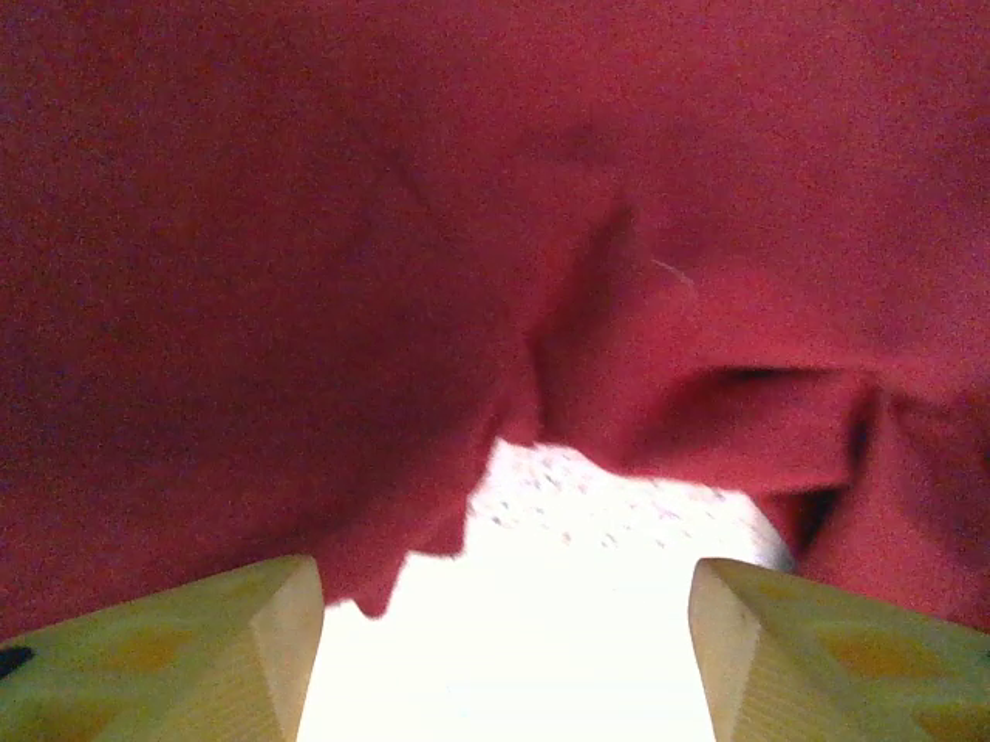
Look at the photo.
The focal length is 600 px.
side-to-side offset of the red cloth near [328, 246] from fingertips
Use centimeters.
left by 3.9 cm
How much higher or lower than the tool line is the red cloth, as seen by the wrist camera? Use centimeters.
up by 3.7 cm
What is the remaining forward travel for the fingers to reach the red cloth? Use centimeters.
around 6.2 cm
